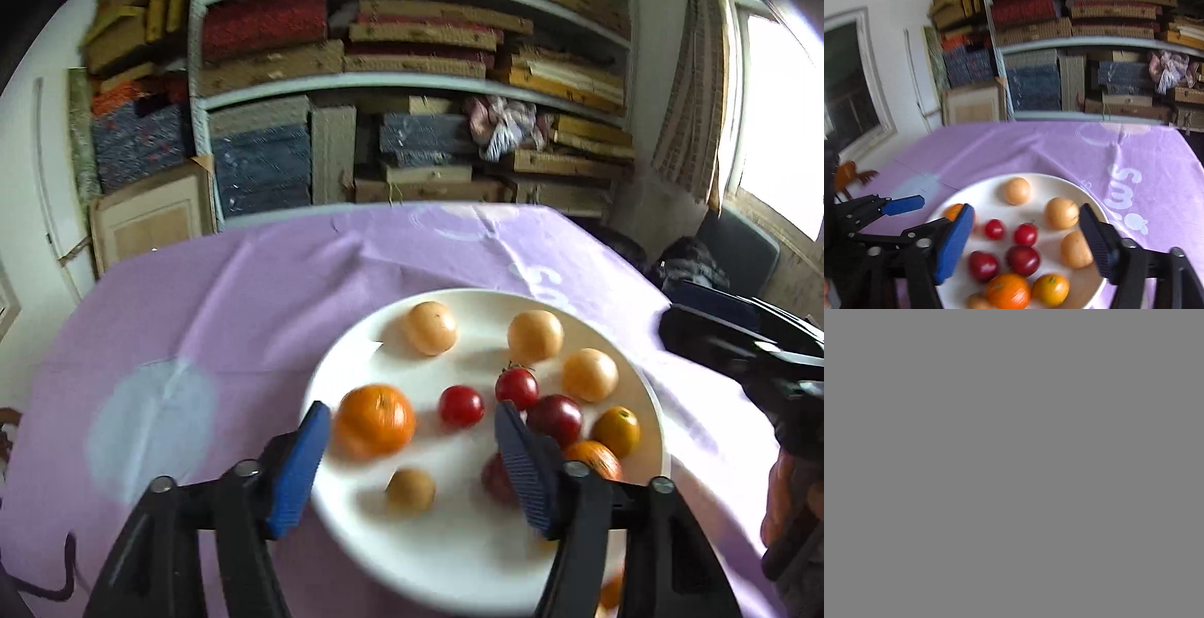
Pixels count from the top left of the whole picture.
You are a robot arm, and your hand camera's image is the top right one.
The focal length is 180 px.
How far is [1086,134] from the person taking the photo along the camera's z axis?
1.520 feet

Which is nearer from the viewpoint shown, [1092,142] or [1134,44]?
[1092,142]

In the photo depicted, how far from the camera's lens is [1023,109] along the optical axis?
1397mm

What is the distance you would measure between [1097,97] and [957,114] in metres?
1.12

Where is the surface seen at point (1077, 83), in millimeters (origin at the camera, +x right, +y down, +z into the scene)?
(425, -484, 1137)

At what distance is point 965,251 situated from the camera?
0.23 m

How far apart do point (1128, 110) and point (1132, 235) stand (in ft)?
3.50

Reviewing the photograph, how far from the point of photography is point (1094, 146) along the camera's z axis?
0.41m

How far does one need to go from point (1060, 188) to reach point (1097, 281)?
0.518 feet

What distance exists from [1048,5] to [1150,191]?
1092 mm

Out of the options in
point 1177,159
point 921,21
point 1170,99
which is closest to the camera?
point 1177,159

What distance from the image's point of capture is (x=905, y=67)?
1208 millimetres

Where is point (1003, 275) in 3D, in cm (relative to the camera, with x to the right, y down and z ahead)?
(-1.2, 12.3, 15.8)

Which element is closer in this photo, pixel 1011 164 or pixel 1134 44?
pixel 1011 164

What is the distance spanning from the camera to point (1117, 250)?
6.8 cm

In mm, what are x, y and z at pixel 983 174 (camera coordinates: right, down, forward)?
(-67, 45, 397)

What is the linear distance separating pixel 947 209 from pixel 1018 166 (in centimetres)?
18.6

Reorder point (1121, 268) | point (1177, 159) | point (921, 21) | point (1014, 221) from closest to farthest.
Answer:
point (1121, 268) → point (1014, 221) → point (1177, 159) → point (921, 21)

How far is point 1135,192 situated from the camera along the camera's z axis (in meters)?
0.26

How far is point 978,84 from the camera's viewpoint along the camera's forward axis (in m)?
1.42

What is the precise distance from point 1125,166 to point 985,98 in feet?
3.92

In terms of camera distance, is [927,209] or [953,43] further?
[953,43]

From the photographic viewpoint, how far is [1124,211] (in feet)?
0.77
